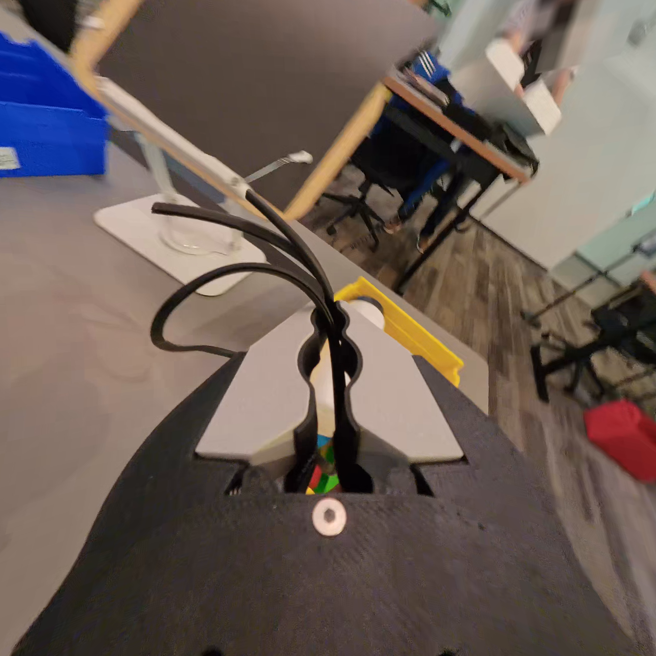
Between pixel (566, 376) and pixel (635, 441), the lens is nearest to pixel (635, 441).
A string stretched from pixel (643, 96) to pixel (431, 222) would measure 2.78 m.
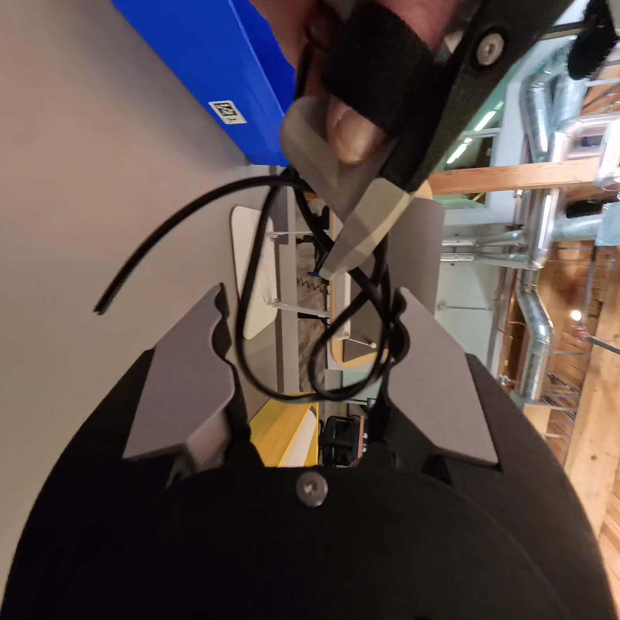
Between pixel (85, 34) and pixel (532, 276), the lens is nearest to pixel (85, 34).
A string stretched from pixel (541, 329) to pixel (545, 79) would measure 2.55 m.
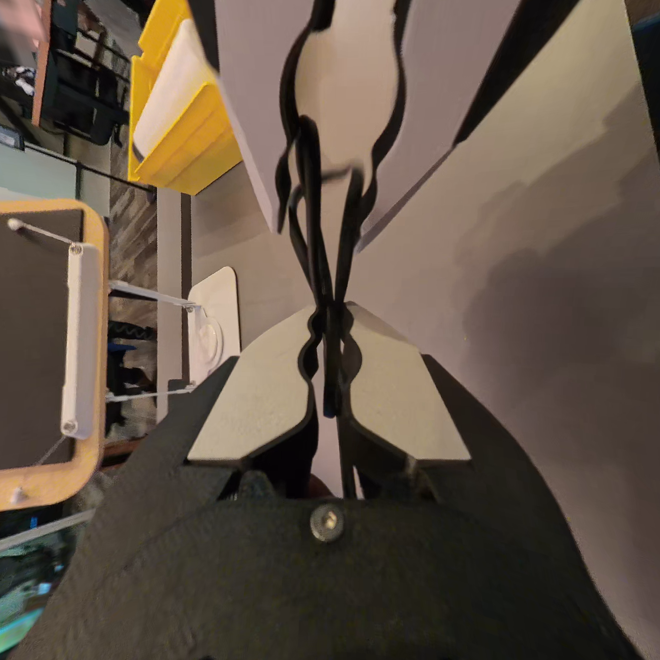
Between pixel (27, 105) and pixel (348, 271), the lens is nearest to pixel (348, 271).
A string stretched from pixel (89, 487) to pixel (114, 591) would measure 5.87 m.
